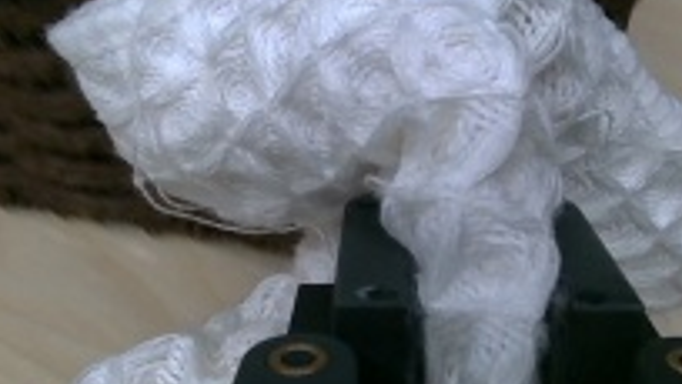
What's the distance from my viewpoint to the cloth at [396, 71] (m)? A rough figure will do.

0.08 m

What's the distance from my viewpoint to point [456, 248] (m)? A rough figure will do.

0.08 m

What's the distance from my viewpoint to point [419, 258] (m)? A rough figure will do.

0.08 m

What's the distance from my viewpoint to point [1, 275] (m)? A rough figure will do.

0.19 m

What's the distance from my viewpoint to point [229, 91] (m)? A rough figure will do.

0.09 m

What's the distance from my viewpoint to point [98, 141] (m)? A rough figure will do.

0.16 m

